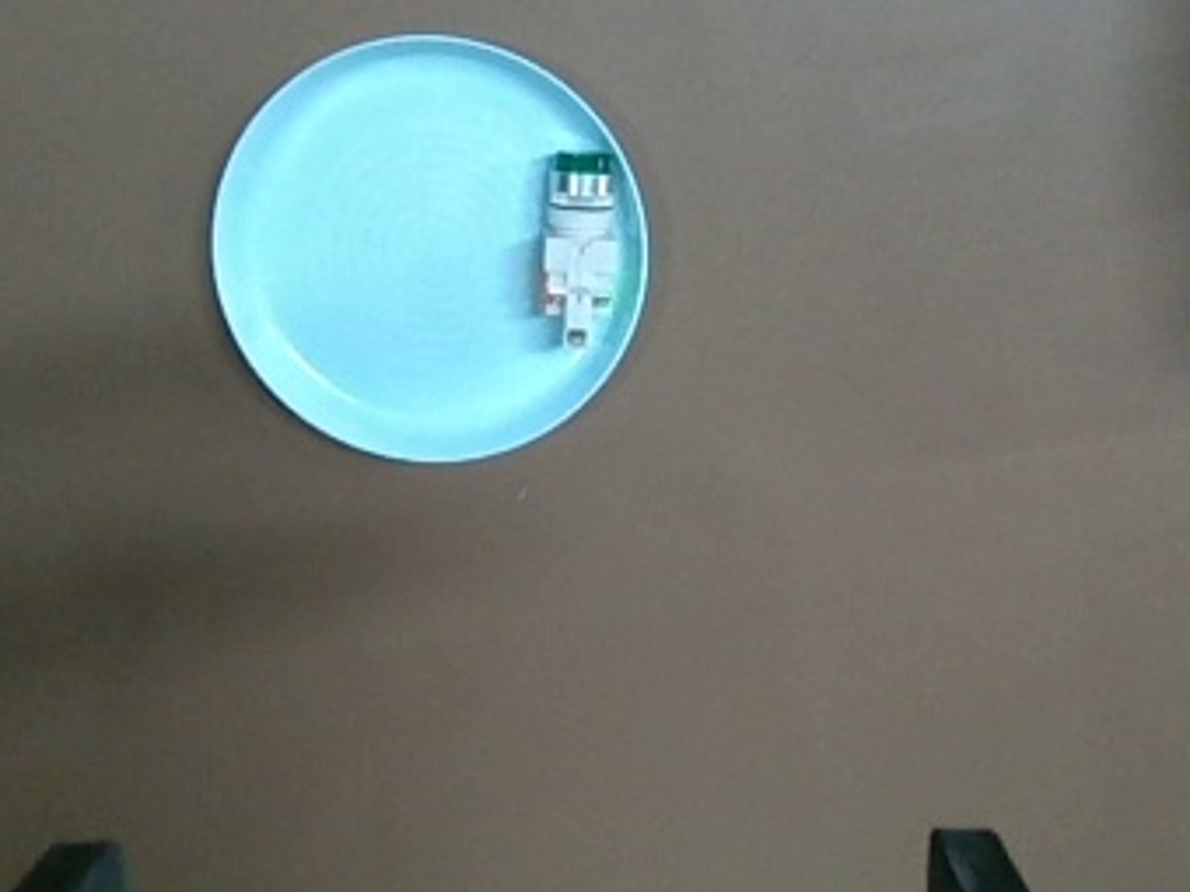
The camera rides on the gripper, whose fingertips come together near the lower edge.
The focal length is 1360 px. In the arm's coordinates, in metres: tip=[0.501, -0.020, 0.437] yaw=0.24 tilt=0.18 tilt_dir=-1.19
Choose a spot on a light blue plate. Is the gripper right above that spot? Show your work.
Light blue plate: at (379, 215)
Spot straight below the gripper: (568, 242)
Gap right in the picture ≈ -0.081 m
Gap up in the picture ≈ 0.009 m
Picture right, in the arm's axes = (cos(yaw), sin(yaw)) = (cos(0.24), sin(0.24)) = (0.971, 0.238)
Picture up, in the arm's axes = (-sin(yaw), cos(yaw)) = (-0.238, 0.971)
Move = gap right × picture right + gap up × picture up = -0.081 × (0.971, 0.238) + 0.009 × (-0.238, 0.971) = (-0.081, -0.011) m
Target = tip + move = (0.501, -0.020) + (-0.081, -0.011) = (0.420, -0.031) m
Distance to move = √((-0.081)² + (-0.011)²) = 0.082 m
Lined up (within 0.02 m)? 0.082 ≥ 0.02, so no
